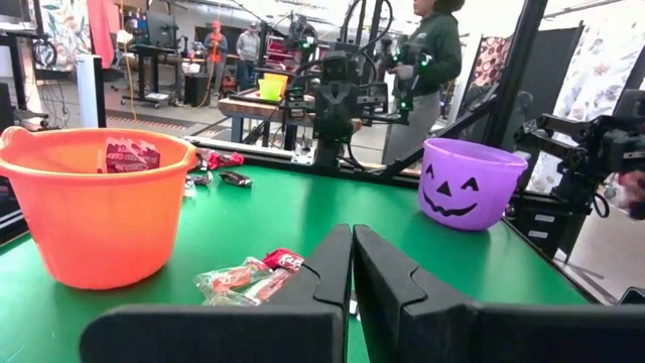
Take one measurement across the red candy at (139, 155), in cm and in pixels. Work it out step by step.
Real size ≈ 6.0 cm
Edge pixels: (106, 155), (159, 155)
Size in the image = 159 - 106 = 53 px
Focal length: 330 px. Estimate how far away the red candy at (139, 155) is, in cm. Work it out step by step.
Depth = focal length * real size / size in the image = 330 * 6.0 / 53 = 37.4 cm
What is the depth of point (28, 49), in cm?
333.7
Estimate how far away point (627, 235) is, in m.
2.043
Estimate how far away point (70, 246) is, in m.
0.280
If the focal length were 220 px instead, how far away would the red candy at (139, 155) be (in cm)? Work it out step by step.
Depth = focal length * real size / size in the image = 220 * 6.0 / 53 = 24.9 cm
